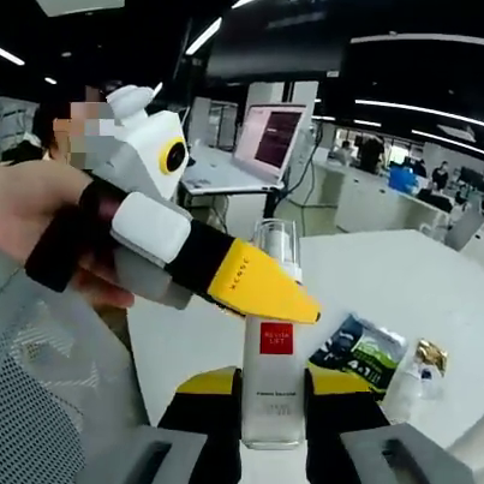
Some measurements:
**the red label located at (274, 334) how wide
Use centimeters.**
1.4 cm

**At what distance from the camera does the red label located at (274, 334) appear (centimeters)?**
11.2 cm

